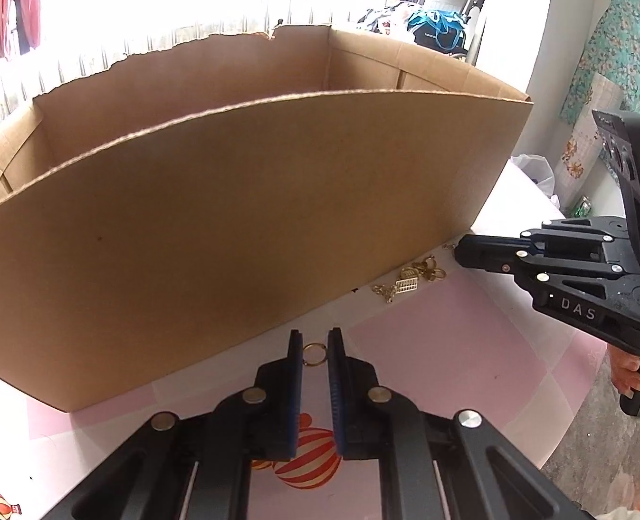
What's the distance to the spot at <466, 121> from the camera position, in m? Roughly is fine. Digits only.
0.10
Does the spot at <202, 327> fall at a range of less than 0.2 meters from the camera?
yes
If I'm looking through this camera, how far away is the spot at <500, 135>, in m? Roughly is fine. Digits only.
0.12
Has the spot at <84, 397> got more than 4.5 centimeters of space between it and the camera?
yes
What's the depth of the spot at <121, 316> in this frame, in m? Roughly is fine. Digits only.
0.08
